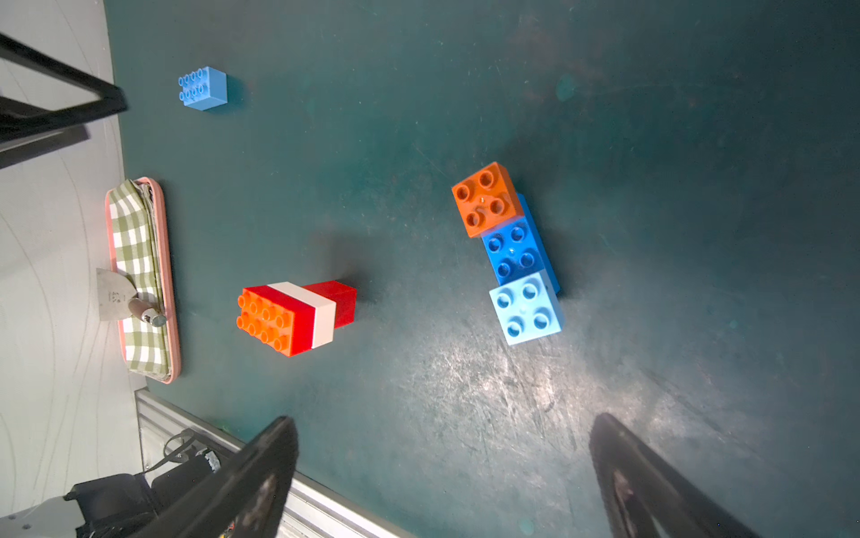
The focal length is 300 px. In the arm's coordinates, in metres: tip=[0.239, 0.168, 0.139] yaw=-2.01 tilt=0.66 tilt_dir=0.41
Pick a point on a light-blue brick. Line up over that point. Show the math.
Light-blue brick: pixel (525, 307)
Spot straight below the gripper: (530, 335)
Gap right in the picture ≈ 0.006 m
Gap up in the picture ≈ 0.025 m
Picture right, in the arm's axes = (cos(yaw), sin(yaw)) = (cos(-2.01), sin(-2.01)) = (-0.425, -0.905)
Picture up, in the arm's axes = (-sin(yaw), cos(yaw)) = (0.905, -0.425)
Move = gap right × picture right + gap up × picture up = 0.006 × (-0.425, -0.905) + 0.025 × (0.905, -0.425) = (0.020, -0.016) m
Target = tip + move = (0.239, 0.168) + (0.020, -0.016) = (0.259, 0.152) m
Length of the move = √(0.020² + (-0.016)²) = 0.026 m
Lined up before the move (within 0.02 m)? 0.026 ≥ 0.02, so no
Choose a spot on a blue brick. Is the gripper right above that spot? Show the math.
Blue brick: pixel (514, 251)
Spot straight below the gripper: (530, 335)
Gap right in the picture ≈ -0.007 m
Gap up in the picture ≈ 0.054 m
Picture right, in the arm's axes = (cos(yaw), sin(yaw)) = (cos(-2.01), sin(-2.01)) = (-0.425, -0.905)
Picture up, in the arm's axes = (-sin(yaw), cos(yaw)) = (0.905, -0.425)
Move = gap right × picture right + gap up × picture up = -0.007 × (-0.425, -0.905) + 0.054 × (0.905, -0.425) = (0.052, -0.017) m
Target = tip + move = (0.239, 0.168) + (0.052, -0.017) = (0.291, 0.151) m
Length of the move = √(0.052² + (-0.017)²) = 0.055 m
Lined up (within 0.02 m)? 0.055 ≥ 0.02, so no
